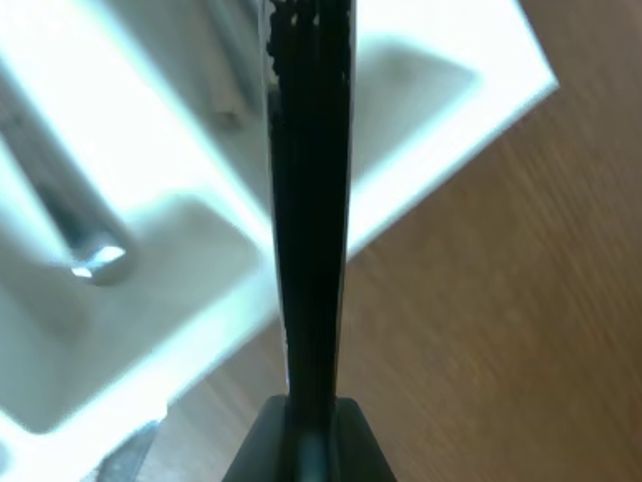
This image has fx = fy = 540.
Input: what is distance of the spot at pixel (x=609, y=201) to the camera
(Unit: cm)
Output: It's about 29.0 centimetres away.
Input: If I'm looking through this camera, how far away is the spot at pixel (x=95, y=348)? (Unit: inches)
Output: Roughly 7.6 inches.
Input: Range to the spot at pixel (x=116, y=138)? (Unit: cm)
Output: About 19.9 centimetres.
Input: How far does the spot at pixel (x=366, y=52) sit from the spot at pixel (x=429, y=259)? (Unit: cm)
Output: I'd say 10.2 centimetres.
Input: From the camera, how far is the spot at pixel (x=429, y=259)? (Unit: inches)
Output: The spot at pixel (x=429, y=259) sits about 10.2 inches away.
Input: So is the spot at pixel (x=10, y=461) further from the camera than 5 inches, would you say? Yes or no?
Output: Yes
